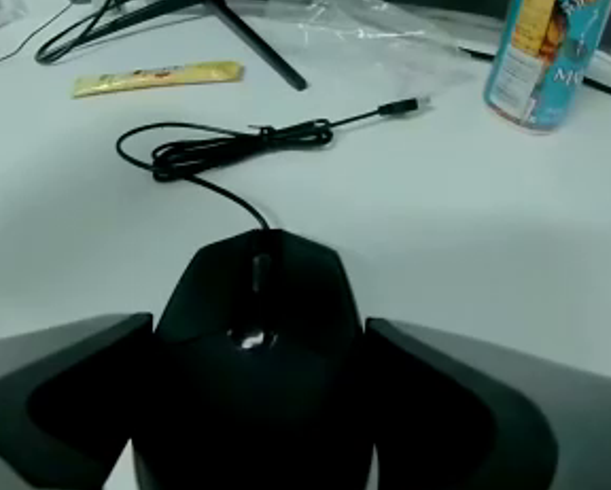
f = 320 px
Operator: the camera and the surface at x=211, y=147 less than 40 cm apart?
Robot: yes
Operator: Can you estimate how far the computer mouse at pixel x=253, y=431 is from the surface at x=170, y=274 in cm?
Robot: 7.2
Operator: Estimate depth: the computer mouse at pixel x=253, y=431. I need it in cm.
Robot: 8.4
